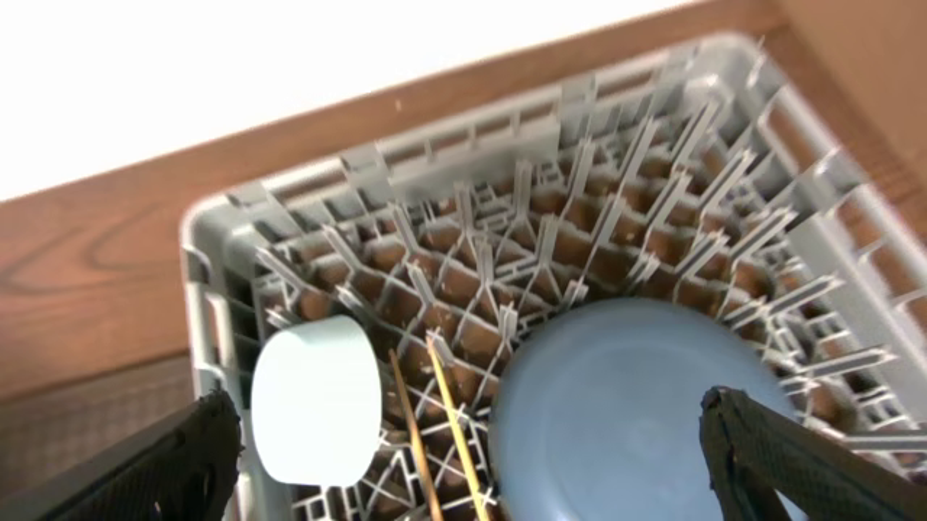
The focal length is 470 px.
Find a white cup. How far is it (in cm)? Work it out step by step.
Pixel: (316, 392)
Edge pixels: (316, 322), (316, 484)
Size in pixels = 484 - 322 = 162 px
Physical size: about 10.4 cm
Depth = focal length * physical size / size in pixels = 470 * 10.4 / 162 = 30.2 cm
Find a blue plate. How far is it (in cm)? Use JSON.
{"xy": [610, 377], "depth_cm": 29.0}
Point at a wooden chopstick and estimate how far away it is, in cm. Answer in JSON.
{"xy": [394, 359], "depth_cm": 38.9}
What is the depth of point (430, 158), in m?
0.403
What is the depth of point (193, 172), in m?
0.509
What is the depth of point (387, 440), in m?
0.365
